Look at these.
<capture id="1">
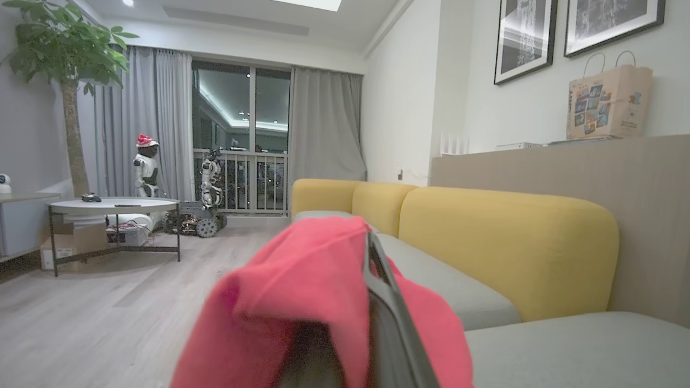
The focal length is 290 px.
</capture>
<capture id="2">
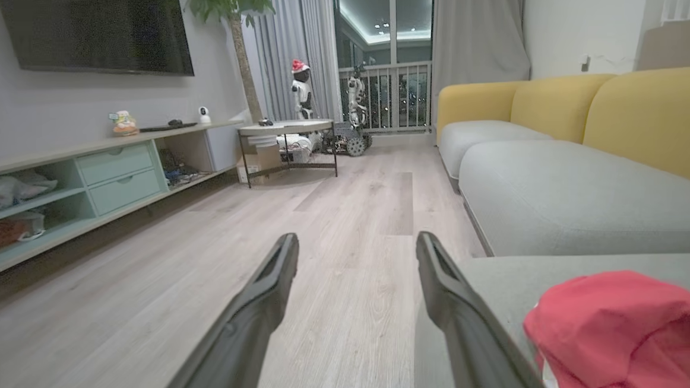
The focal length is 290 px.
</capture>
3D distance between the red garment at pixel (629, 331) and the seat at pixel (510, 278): 0.23 metres.
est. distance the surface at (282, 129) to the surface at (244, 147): 0.35 metres.
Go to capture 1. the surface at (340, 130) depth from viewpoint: 3.83 metres.
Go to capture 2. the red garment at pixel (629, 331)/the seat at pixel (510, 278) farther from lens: The seat.
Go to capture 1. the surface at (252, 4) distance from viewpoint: 3.04 metres.
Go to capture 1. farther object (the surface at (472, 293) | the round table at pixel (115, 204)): The round table at pixel (115, 204).
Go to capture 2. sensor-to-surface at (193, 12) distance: 2.49 metres.
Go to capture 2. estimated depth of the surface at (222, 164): 2.29 metres.
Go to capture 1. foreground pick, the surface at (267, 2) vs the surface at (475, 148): The surface at (475, 148).
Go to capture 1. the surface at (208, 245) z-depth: 2.83 metres.
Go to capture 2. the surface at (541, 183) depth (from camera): 0.85 metres.
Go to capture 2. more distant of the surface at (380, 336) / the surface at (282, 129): The surface at (282, 129).
